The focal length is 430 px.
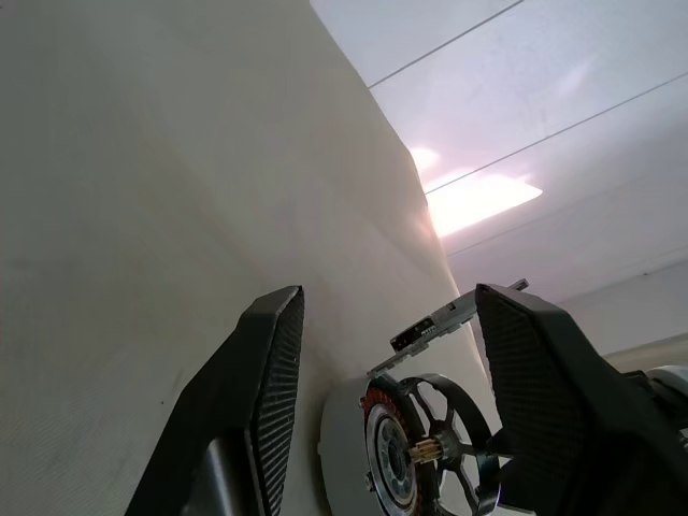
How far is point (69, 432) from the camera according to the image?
0.113 metres

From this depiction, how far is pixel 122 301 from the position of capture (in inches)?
5.64

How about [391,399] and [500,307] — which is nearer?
[500,307]

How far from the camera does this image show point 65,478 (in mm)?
108

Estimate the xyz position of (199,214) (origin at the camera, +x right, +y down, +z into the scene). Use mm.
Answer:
(-67, -21, 197)

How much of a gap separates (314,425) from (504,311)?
0.152 m

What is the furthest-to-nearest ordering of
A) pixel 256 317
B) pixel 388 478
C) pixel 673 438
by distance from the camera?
pixel 388 478 → pixel 256 317 → pixel 673 438

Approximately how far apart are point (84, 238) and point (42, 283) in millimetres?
22

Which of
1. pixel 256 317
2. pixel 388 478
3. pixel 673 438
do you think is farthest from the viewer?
pixel 388 478

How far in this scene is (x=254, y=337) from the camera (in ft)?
0.246

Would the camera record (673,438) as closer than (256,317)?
Yes

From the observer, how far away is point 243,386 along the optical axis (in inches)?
2.58

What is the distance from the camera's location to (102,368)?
128mm

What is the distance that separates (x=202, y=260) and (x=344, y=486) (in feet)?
0.386

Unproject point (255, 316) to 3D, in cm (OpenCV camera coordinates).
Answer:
(-1.7, 1.1, 8.1)

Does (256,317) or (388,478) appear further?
(388,478)

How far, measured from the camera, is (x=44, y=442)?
0.107 metres

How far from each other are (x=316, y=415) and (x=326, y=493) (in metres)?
0.037

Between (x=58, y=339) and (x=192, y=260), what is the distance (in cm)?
6.7

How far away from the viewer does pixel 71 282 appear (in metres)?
0.131

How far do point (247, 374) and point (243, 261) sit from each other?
15.2 cm

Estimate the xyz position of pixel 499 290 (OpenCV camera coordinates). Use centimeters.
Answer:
(3.5, 0.7, 9.4)

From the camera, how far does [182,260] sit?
6.88 inches
